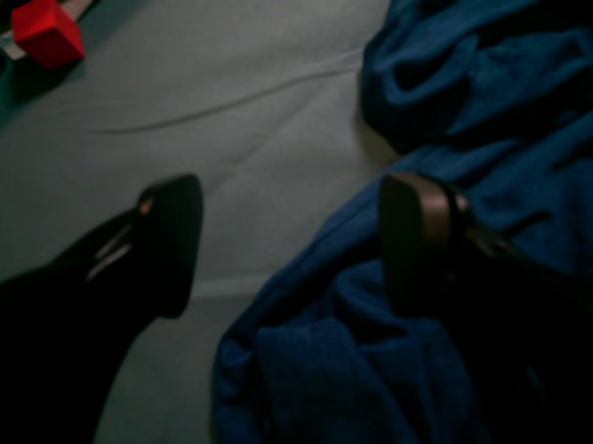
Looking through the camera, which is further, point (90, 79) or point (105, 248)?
point (90, 79)

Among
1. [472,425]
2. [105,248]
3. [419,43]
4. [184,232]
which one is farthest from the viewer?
[419,43]

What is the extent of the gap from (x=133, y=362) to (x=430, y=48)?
0.25 m

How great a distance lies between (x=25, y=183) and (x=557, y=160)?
1.091 feet

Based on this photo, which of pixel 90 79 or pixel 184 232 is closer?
pixel 184 232

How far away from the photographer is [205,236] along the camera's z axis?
0.665 ft

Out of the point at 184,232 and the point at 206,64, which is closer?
the point at 184,232

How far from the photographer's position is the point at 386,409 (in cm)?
15.2

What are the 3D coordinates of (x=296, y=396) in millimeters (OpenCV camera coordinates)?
(0, 84, 159)

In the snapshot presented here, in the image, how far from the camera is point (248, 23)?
0.24 metres

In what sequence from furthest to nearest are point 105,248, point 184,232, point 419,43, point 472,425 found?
1. point 419,43
2. point 472,425
3. point 184,232
4. point 105,248

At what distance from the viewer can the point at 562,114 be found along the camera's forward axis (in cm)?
18.8

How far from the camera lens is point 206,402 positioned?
179 mm

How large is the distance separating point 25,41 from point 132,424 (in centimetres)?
25.8

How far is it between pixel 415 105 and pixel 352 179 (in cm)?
5.5

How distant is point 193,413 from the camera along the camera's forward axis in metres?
0.18

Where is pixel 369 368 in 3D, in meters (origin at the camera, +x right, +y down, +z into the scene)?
(0.034, 0.070, 0.157)

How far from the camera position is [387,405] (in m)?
0.15

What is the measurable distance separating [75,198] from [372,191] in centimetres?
19.0

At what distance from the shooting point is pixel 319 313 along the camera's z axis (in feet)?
0.60

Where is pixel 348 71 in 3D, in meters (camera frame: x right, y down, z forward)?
(0.033, -0.098, 0.218)

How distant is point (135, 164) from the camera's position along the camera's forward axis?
22.1 centimetres

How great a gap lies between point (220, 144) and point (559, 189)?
7.80 inches
